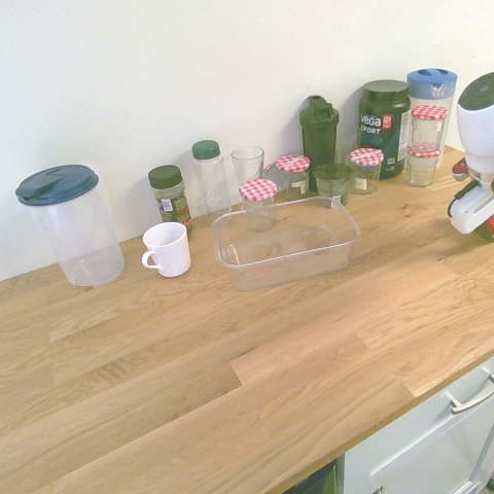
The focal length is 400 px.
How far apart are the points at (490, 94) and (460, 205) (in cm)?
19.6
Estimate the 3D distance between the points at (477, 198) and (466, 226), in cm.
5.8
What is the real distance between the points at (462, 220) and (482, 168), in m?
0.100
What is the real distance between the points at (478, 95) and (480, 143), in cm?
6.6
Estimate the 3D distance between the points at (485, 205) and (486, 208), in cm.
0.6
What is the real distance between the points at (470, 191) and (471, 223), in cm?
6.3
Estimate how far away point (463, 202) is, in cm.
65.8
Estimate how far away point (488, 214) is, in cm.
69.0
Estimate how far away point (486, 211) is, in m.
0.682
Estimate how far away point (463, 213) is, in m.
0.659
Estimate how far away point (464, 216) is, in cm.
66.4
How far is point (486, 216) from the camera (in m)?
0.691
